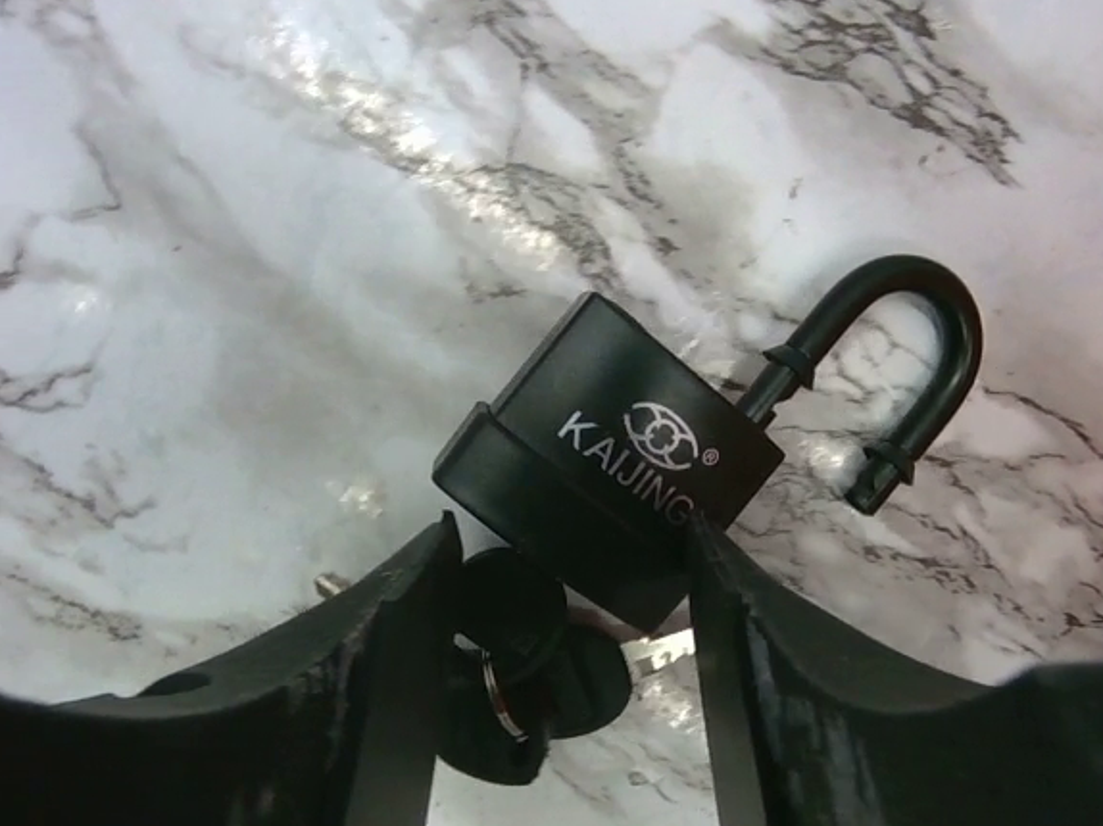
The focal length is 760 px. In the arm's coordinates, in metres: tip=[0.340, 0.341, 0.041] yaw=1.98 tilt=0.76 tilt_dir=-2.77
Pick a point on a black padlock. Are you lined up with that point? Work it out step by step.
Black padlock: pixel (608, 450)
Going straight down, the gripper lands at: (571, 543)
Gap right in the image ≈ 0.007 m
Gap up in the image ≈ 0.019 m
Image right, in the arm's axes = (cos(yaw), sin(yaw)) = (cos(1.98), sin(1.98)) = (-0.398, 0.917)
Image up, in the arm's axes = (-sin(yaw), cos(yaw)) = (-0.917, -0.398)
Move = gap right × image right + gap up × image up = 0.007 × (-0.398, 0.917) + 0.019 × (-0.917, -0.398) = (-0.020, -0.001) m
Goal = tip + move = (0.340, 0.341) + (-0.020, -0.001) = (0.320, 0.340) m
Length of the move = √((-0.020)² + (-0.001)²) = 0.02002 m
Lined up (within 0.02 m)? 0.02002 ≥ 0.02, so no
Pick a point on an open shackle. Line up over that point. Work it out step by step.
Open shackle: pixel (963, 344)
Going straight down, the gripper lands at: (571, 543)
Gap right in the image ≈ 0.086 m
Gap up in the image ≈ 0.038 m
Image right, in the arm's axes = (cos(yaw), sin(yaw)) = (cos(1.98), sin(1.98)) = (-0.398, 0.917)
Image up, in the arm's axes = (-sin(yaw), cos(yaw)) = (-0.917, -0.398)
Move = gap right × image right + gap up × image up = 0.086 × (-0.398, 0.917) + 0.038 × (-0.917, -0.398) = (-0.069, 0.064) m
Goal = tip + move = (0.340, 0.341) + (-0.069, 0.064) = (0.271, 0.405) m
Length of the move = √((-0.069)² + 0.064²) = 0.094 m
Already lined up (within 0.02 m)? 0.094 ≥ 0.02, so no
